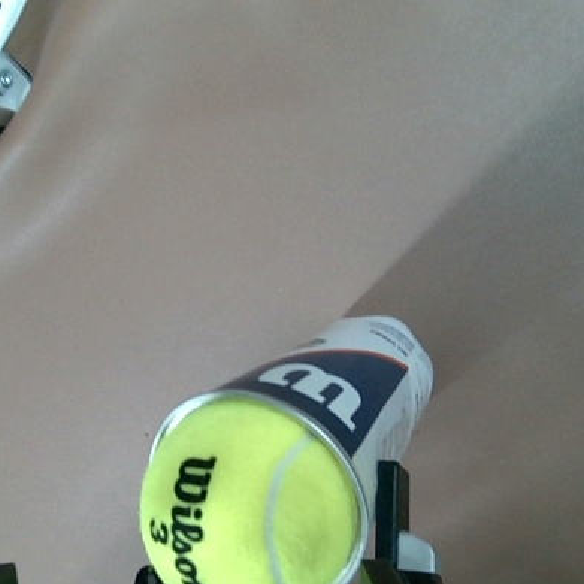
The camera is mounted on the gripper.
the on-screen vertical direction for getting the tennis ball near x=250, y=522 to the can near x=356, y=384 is up
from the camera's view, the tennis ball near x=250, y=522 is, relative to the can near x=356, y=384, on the left.
